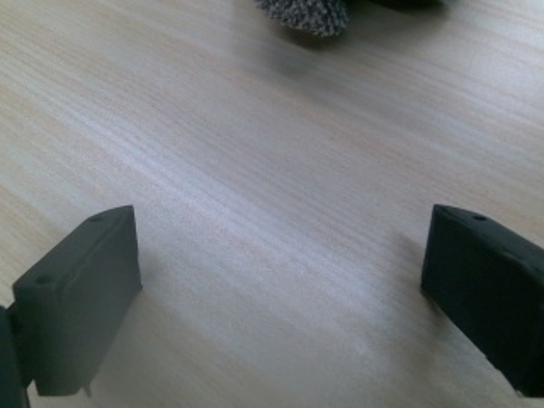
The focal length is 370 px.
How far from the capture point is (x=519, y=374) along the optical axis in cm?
6.6

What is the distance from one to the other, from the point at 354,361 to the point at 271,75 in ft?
0.322

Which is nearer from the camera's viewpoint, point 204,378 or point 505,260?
point 505,260

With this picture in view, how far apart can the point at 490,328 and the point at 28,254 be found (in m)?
0.117

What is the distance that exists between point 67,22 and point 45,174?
7.0 centimetres

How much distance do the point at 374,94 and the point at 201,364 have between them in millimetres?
105

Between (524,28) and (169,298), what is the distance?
0.167 metres

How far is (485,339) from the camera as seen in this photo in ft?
0.240

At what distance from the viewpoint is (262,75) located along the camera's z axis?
0.135 meters

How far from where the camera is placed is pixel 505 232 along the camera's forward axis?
0.247ft

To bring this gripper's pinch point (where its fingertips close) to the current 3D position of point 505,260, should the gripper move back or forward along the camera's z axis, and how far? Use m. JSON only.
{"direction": "back", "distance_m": 0.045}

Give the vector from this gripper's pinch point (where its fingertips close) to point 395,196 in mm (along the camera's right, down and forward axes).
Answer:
(37, -9, 5)

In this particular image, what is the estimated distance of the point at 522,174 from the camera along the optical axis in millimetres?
123

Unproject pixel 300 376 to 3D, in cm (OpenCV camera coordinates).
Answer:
(0.7, 4.4, 9.5)

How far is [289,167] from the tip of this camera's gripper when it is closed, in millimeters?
20

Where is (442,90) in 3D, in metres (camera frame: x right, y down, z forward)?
(0.061, -0.041, 0.136)

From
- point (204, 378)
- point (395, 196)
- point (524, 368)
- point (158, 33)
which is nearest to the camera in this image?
point (524, 368)

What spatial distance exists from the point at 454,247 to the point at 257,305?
0.051 meters

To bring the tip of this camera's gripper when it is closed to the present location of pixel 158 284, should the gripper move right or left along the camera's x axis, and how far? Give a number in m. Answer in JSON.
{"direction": "left", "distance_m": 0.033}

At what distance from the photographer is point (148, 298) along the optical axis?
10.0 cm

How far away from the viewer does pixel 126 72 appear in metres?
0.133

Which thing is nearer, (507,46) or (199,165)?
(199,165)

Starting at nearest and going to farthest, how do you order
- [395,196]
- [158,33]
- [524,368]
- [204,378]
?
[524,368], [204,378], [395,196], [158,33]

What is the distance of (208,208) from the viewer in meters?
0.113

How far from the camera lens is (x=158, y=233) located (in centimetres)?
10.8

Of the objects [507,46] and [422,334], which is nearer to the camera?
[422,334]

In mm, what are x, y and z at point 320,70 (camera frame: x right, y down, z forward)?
(18, -49, 138)
